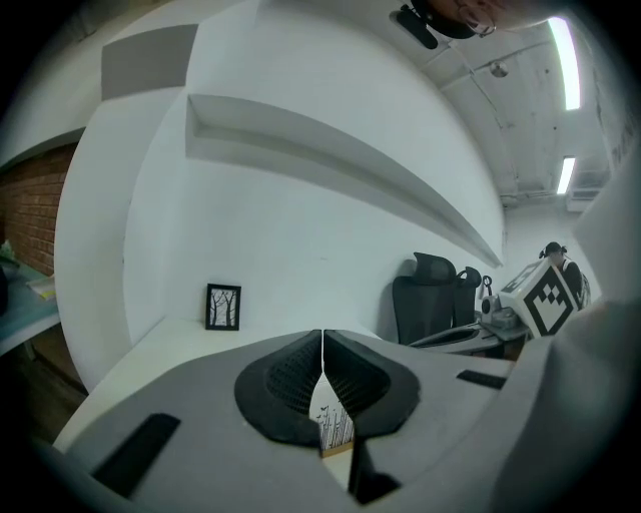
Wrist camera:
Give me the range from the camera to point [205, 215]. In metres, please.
0.419 m.
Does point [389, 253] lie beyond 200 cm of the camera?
No.
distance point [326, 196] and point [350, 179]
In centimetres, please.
15.3 cm.
